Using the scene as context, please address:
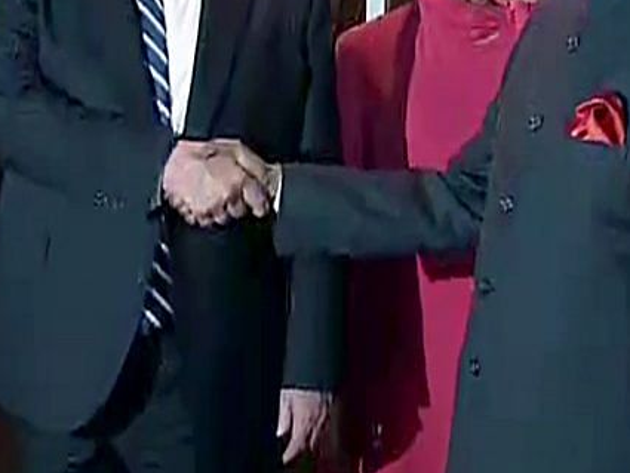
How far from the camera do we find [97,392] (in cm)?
187

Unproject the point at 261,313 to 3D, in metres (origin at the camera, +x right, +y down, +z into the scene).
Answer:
(-0.07, 0.10, 1.99)

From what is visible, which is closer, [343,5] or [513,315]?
[513,315]

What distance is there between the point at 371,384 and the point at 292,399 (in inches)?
8.8

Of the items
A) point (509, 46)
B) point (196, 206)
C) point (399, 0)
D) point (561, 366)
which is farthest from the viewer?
point (399, 0)

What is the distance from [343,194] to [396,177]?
0.29 ft

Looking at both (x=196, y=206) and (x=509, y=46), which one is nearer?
(x=196, y=206)

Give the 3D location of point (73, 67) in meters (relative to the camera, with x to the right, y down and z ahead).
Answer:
(-0.29, -0.20, 1.92)

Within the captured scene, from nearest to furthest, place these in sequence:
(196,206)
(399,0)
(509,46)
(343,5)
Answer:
(196,206), (509,46), (399,0), (343,5)

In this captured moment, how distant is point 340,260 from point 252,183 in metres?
0.23

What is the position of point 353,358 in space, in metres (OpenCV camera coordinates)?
(0.05, 0.17, 2.21)

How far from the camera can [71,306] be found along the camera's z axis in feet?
6.20

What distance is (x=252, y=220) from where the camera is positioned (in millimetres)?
1957

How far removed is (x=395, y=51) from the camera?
7.26 ft

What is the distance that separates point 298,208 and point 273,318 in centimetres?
18

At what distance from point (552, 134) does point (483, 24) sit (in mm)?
672

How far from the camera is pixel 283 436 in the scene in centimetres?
201

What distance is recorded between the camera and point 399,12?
224 cm

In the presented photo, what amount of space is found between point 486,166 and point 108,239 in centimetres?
46

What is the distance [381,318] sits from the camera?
2196 millimetres

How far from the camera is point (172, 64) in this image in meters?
1.95

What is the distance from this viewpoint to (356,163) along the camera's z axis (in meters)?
2.23

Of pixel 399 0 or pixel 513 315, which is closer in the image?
pixel 513 315
